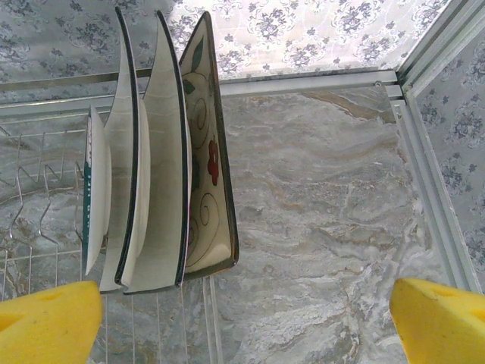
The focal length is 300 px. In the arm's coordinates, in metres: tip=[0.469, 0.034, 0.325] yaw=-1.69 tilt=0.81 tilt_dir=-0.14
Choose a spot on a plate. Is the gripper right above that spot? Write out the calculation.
Plate: pixel (161, 262)
Going straight down, the gripper lands at: (243, 295)
Gap right in the picture ≈ -0.054 m
Gap up in the picture ≈ 0.021 m
Picture right, in the arm's axes = (cos(yaw), sin(yaw)) = (cos(-1.69), sin(-1.69)) = (-0.119, -0.993)
Picture up, in the arm's axes = (-sin(yaw), cos(yaw)) = (0.993, -0.119)
Move = gap right · picture right + gap up · picture up = -0.054 · (-0.119, -0.993) + 0.021 · (0.993, -0.119) = (0.027, 0.051) m
Target = tip + move = (0.469, 0.034) + (0.027, 0.051) = (0.496, 0.085) m
Length of the move = √(0.027² + 0.051²) = 0.058 m
Lined up (within 0.02 m)? 0.058 ≥ 0.02, so no
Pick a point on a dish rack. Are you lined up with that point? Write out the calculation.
Dish rack: pixel (167, 326)
Going straight down, the gripper lands at: (243, 295)
Gap right in the picture ≈ -0.094 m
Gap up in the picture ≈ -0.035 m
Picture right, in the arm's axes = (cos(yaw), sin(yaw)) = (cos(-1.69), sin(-1.69)) = (-0.119, -0.993)
Picture up, in the arm's axes = (-sin(yaw), cos(yaw)) = (0.993, -0.119)
Move = gap right · picture right + gap up · picture up = -0.094 · (-0.119, -0.993) + (-0.035) · (0.993, -0.119) = (-0.024, 0.098) m
Target = tip + move = (0.469, 0.034) + (-0.024, 0.098) = (0.445, 0.132) m
Length of the move = √((-0.024)² + 0.098²) = 0.101 m
Lined up (within 0.02 m)? 0.101 ≥ 0.02, so no
